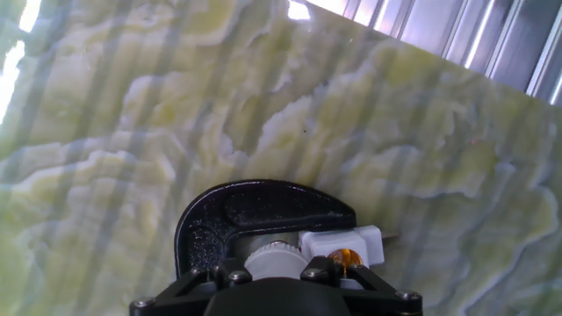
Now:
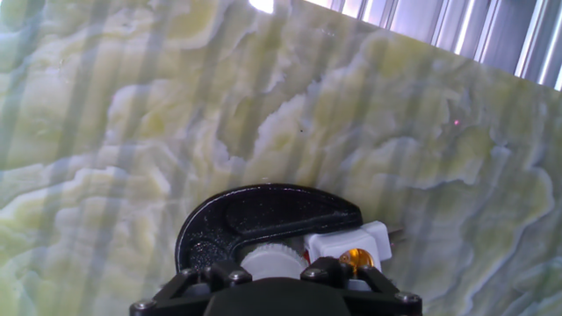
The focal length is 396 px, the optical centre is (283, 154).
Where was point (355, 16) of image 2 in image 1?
[366, 24]
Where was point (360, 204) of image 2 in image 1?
[357, 207]
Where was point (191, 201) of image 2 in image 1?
[194, 190]
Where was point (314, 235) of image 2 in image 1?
[308, 233]
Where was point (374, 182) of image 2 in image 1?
[373, 187]
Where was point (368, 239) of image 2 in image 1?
[359, 240]
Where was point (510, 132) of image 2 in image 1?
[516, 149]
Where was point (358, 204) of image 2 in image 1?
[354, 207]
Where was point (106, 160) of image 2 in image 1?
[118, 144]
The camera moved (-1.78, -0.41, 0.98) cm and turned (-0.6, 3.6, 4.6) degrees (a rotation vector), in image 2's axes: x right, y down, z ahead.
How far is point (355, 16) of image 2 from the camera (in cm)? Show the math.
In image 1: (366, 24)
Lens distortion: small
With the camera's turn undone = (366, 24) rotated by (0.6, -3.6, -4.6) degrees = (330, 16)
Shift in x = 330 − 355 = -25 px
Pixels from centre = 330 − 283 = 47 px
Depth = (focal length × move right − pixels from centre × move ahead) / shift = (396 × (-1.78) − 47 × 0.98) / (-25) = (-704.88 − 46.06) / (-25) = -750.94 / (-25) = 30.0 cm
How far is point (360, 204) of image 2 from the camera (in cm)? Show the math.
In image 1: (357, 207)
Lens distortion: small
With the camera's turn undone = (357, 207) rotated by (0.6, -3.6, -4.6) degrees = (335, 197)
Shift in x = 335 − 360 = -25 px
Pixels from centre = 335 − 283 = 52 px
Depth = (focal length × move right − pixels from centre × move ahead) / shift = (396 × (-1.78) − 52 × 0.98) / (-25) = (-704.88 − 50.96) / (-25) = -755.84 / (-25) = 30.2 cm
